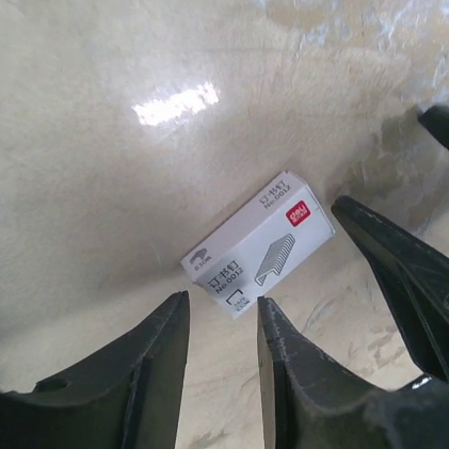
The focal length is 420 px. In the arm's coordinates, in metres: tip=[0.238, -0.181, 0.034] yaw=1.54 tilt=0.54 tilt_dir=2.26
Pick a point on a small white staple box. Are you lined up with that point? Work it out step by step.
Small white staple box: at (283, 224)
Going straight down, the gripper lands at: (212, 287)
Error right in the picture ≈ 0.027 m
Error up in the picture ≈ 0.022 m
Picture right, in the arm's axes = (cos(yaw), sin(yaw)) = (cos(1.54), sin(1.54)) = (0.031, 1.000)
Picture up, in the arm's axes = (-sin(yaw), cos(yaw)) = (-1.000, 0.031)
Move = error right × picture right + error up × picture up = 0.027 × (0.031, 1.000) + 0.022 × (-1.000, 0.031) = (-0.021, 0.028) m
Goal = tip + move = (0.238, -0.181) + (-0.021, 0.028) = (0.217, -0.153) m
Length of the move = √((-0.021)² + 0.028²) = 0.035 m
Lined up (within 0.02 m)? 0.035 ≥ 0.02, so no
